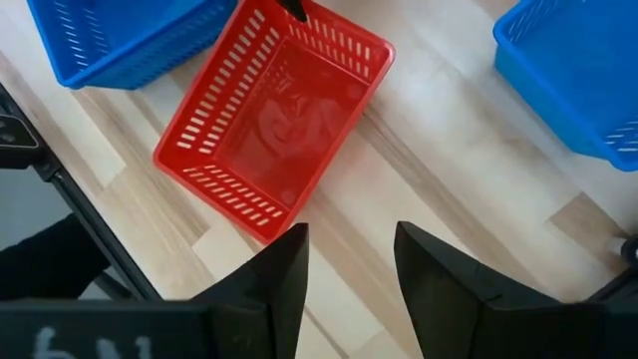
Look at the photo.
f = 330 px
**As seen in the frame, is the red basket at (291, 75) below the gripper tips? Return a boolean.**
false

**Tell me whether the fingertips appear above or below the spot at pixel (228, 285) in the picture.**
above

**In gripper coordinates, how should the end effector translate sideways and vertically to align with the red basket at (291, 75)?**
3.8cm to the left and 4.3cm up

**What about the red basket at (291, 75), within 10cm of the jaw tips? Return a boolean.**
false

